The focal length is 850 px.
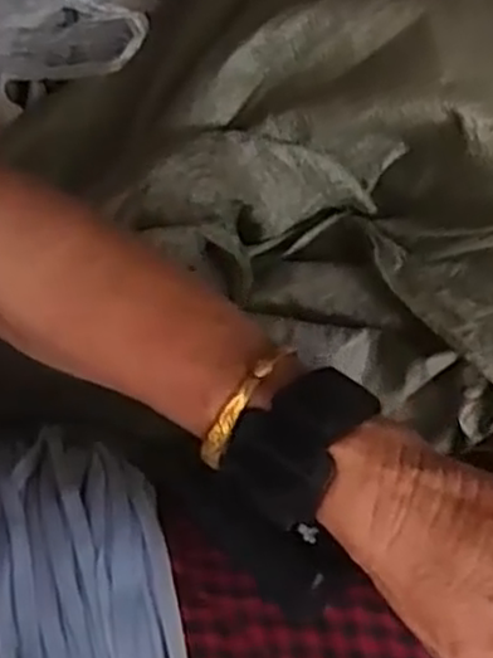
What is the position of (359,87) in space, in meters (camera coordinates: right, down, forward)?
(0.087, -0.188, 0.655)

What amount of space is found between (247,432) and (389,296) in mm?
411

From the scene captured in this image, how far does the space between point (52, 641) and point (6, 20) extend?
54.0cm

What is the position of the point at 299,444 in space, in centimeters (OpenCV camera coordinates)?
(1.7, 3.7, 28.5)

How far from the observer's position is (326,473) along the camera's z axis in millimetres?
286

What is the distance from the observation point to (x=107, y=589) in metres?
0.35

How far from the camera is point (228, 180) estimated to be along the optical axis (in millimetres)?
639

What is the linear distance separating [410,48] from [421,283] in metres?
0.18

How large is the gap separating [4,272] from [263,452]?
11.4 centimetres

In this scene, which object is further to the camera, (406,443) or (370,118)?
(370,118)

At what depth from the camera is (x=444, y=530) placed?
0.28 meters

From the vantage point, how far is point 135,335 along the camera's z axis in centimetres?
30.8

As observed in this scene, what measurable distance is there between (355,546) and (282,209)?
0.46 meters

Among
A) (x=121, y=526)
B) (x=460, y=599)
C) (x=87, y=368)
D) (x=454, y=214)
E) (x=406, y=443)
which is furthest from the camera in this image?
(x=454, y=214)

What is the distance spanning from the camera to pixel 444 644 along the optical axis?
10.81 inches

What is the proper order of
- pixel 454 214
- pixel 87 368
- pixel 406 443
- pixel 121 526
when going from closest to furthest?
pixel 406 443, pixel 87 368, pixel 121 526, pixel 454 214

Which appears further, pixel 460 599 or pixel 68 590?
pixel 68 590

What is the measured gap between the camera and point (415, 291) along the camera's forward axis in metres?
0.68

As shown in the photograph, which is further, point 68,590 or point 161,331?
point 68,590

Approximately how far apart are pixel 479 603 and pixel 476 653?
15mm

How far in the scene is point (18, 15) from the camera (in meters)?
0.69

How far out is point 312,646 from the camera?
343mm

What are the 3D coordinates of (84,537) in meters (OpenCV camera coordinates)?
(-0.068, 0.086, 0.358)
